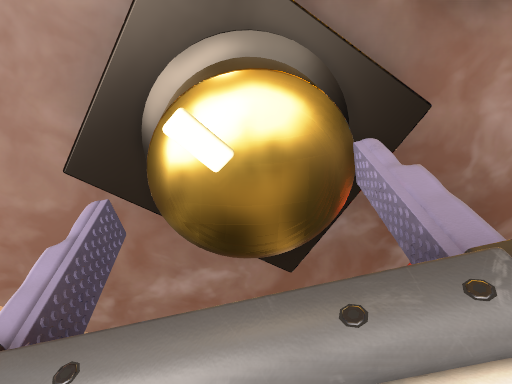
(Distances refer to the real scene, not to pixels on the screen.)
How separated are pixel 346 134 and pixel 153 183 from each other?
84 mm

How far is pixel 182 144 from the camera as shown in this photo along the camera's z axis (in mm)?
132

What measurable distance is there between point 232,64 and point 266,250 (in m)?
0.08

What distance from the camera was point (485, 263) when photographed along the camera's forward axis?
2.39 inches

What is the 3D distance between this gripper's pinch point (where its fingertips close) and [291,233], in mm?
33

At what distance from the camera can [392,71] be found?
9.14 inches

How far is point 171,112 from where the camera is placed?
135mm

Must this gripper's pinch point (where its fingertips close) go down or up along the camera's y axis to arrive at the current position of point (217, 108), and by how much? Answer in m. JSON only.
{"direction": "up", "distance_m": 0.030}

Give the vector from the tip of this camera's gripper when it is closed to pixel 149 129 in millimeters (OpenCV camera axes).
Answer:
(-45, -31, 27)

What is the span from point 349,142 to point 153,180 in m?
0.08

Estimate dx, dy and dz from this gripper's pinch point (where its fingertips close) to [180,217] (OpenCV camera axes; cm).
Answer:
(-2.3, 1.2, -0.2)

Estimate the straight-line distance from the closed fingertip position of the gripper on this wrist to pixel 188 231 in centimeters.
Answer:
2.8

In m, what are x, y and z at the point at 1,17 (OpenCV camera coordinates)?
(-0.146, -0.100, 0.199)

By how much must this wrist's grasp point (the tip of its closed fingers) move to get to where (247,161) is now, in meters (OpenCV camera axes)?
(0.006, -0.012, -0.012)

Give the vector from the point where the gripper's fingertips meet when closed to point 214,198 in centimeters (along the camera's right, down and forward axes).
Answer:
(-0.8, 0.4, -0.5)

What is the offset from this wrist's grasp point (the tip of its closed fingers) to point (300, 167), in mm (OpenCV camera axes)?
(28, -9, -9)

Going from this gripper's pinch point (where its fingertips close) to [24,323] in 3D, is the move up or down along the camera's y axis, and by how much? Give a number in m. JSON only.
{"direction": "down", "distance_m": 0.036}

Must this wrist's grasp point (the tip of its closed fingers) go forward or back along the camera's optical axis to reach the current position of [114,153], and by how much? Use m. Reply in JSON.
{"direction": "forward", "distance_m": 0.039}

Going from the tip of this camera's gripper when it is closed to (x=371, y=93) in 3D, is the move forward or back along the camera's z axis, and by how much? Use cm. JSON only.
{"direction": "forward", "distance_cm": 3.5}

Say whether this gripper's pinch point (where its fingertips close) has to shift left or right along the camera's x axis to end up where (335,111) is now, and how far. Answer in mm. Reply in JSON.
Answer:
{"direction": "right", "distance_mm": 42}
